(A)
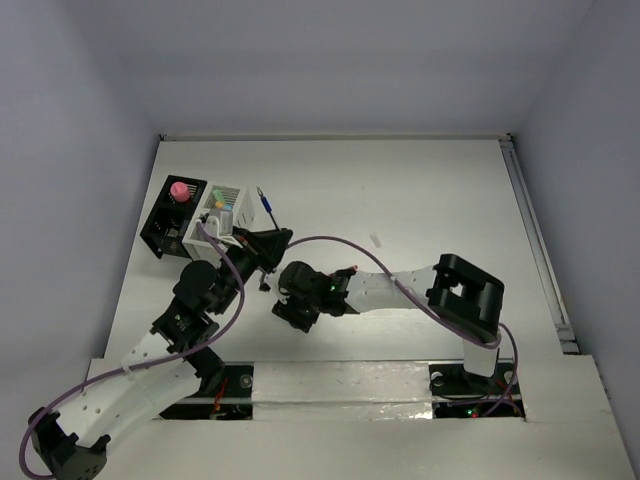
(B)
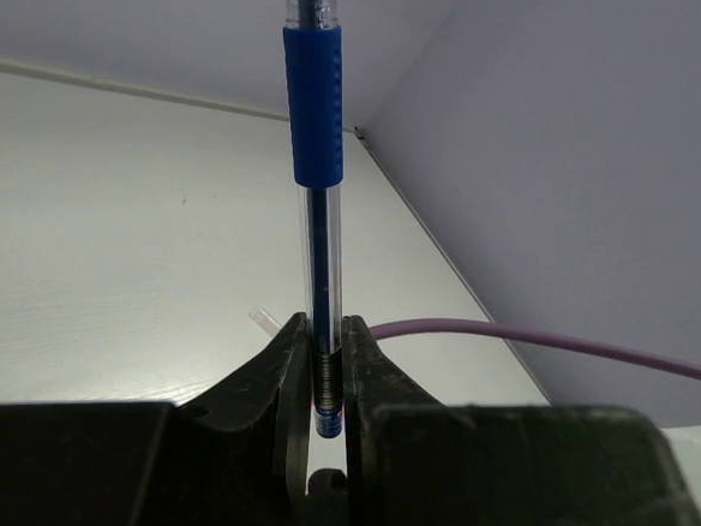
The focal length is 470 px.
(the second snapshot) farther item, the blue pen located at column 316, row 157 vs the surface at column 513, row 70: the surface at column 513, row 70
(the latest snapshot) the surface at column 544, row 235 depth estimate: 0.783 m
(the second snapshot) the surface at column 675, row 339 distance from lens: 0.669 m
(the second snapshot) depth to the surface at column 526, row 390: 0.727 m
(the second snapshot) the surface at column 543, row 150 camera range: 0.774 m
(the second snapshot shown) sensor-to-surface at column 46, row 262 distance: 0.409 m
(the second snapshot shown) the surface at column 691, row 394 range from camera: 0.660 m
